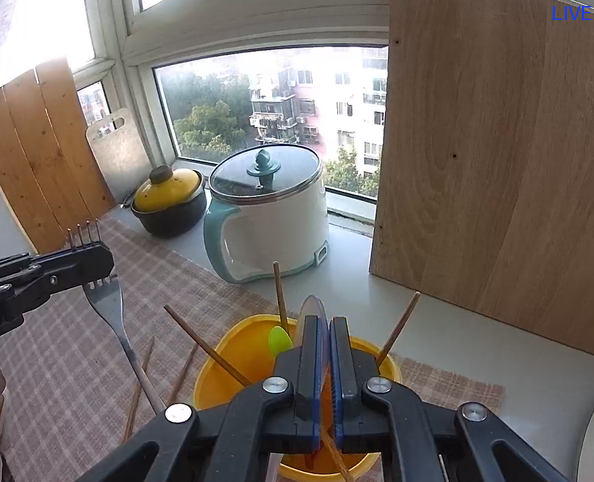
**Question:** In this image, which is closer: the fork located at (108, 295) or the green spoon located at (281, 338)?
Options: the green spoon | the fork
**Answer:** the fork

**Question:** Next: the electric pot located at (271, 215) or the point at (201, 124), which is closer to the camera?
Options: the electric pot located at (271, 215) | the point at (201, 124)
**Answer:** the electric pot located at (271, 215)

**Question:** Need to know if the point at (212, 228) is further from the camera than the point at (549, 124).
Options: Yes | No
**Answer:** Yes

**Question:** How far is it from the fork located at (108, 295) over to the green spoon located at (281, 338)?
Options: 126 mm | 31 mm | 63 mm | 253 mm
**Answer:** 126 mm

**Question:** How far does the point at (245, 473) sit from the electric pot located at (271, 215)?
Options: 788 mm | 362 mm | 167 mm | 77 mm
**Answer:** 362 mm

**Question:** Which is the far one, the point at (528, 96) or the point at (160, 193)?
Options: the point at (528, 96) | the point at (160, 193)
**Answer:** the point at (160, 193)

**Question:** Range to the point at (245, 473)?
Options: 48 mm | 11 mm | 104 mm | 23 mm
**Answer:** 48 mm

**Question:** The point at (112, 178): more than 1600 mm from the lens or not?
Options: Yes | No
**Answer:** No

